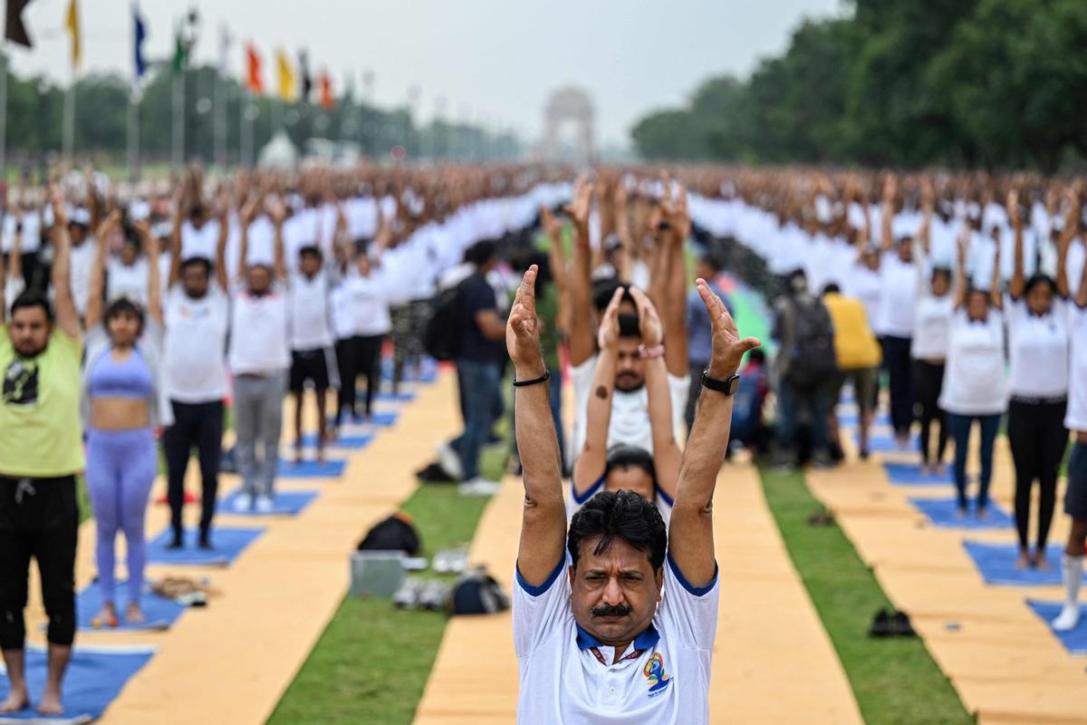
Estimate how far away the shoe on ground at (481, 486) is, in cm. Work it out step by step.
Edges: (458, 486), (499, 487)
Physical span ≈ 34.4 cm
Span in pixels = sqrt((499 - 458)^2 + (487 - 486)^2) = 41 px
Focal length ≈ 1670 px
Depth = focal length * physical span / span in pixels = 1670 * 34.4 / 41 = 1401.2 cm
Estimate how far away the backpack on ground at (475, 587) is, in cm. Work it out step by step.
Edges: (448, 601), (509, 601)
Physical span ≈ 36.3 cm
Span in pixels = 509 - 448 = 61 px
Depth = focal length * physical span / span in pixels = 1670 * 36.3 / 61 = 993.8 cm
